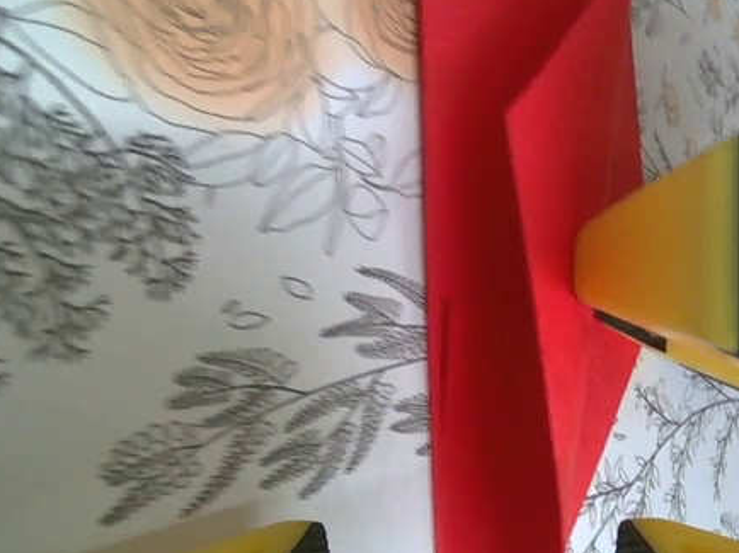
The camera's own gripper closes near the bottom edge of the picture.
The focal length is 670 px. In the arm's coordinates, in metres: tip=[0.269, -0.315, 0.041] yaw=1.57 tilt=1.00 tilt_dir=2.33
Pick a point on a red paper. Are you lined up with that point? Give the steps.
Red paper: pixel (532, 138)
Where the gripper would land if it went straight down: (354, 529)
Gap right in the picture ≈ 0.025 m
Gap up in the picture ≈ 0.071 m
Picture right, in the arm's axes = (cos(yaw), sin(yaw)) = (cos(1.57), sin(1.57)) = (0.001, 1.000)
Picture up, in the arm's axes = (-sin(yaw), cos(yaw)) = (-1.000, 0.001)
Move = gap right * picture right + gap up * picture up = 0.025 * (0.001, 1.000) + 0.071 * (-1.000, 0.001) = (-0.071, 0.025) m
Target = tip + move = (0.269, -0.315) + (-0.071, 0.025) = (0.198, -0.290) m
Distance to move = sqrt((-0.071)^2 + 0.025^2) = 0.075 m
Lined up (within 0.02 m)? 0.075 >= 0.02, so no
